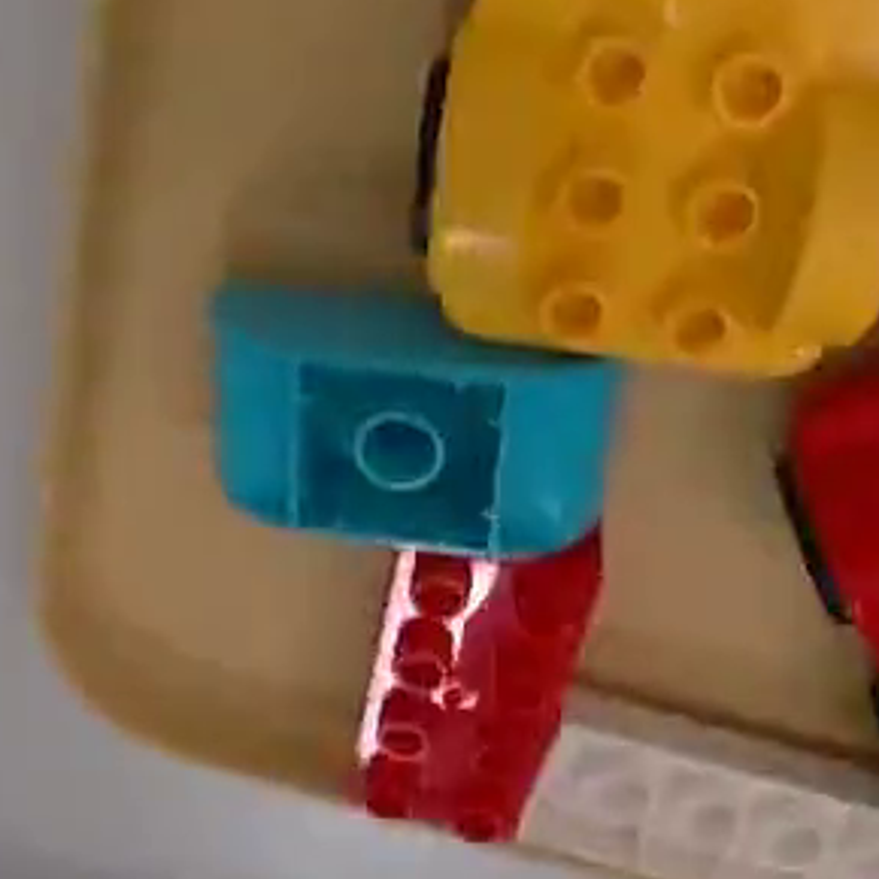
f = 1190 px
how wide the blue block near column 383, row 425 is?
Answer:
0.038 metres.
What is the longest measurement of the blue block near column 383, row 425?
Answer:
0.059 metres.
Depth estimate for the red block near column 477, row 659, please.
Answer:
0.198 metres.
